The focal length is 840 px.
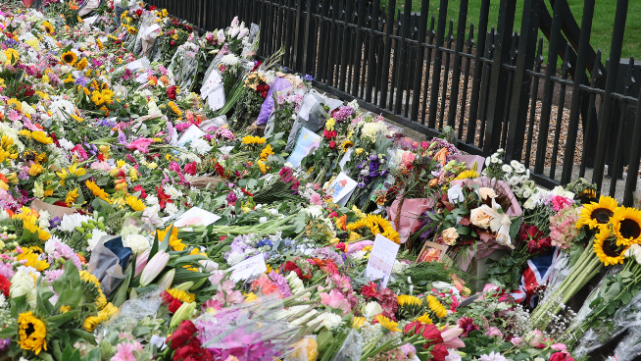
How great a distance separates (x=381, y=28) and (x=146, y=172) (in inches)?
69.5

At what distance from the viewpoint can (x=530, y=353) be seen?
129 inches

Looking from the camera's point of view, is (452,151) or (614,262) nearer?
(614,262)

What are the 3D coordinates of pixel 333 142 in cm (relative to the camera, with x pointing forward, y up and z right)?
(496, 22, 7)

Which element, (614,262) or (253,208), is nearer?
(614,262)

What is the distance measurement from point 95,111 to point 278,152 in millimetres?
1447

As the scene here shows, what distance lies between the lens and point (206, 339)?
8.17 ft

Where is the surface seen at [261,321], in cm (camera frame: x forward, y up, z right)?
(255, -42, -18)

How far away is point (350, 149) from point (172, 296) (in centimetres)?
227

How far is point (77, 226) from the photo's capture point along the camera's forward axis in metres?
3.20

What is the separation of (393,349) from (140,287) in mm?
845

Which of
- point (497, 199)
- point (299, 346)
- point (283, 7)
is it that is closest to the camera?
point (299, 346)

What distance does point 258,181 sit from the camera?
15.6ft

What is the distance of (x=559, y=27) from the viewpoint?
4.00 metres

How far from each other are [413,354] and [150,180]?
2.19 meters

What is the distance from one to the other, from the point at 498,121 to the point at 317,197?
1.00 m

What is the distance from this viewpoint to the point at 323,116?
17.5 feet

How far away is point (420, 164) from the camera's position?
4315mm

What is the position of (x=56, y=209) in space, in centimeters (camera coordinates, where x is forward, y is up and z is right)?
(366, -13, -118)

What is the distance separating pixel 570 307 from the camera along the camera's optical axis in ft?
12.3

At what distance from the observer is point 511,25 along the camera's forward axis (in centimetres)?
423

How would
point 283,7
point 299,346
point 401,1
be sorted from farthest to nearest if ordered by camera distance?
point 401,1 → point 283,7 → point 299,346

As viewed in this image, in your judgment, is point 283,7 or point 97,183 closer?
point 97,183
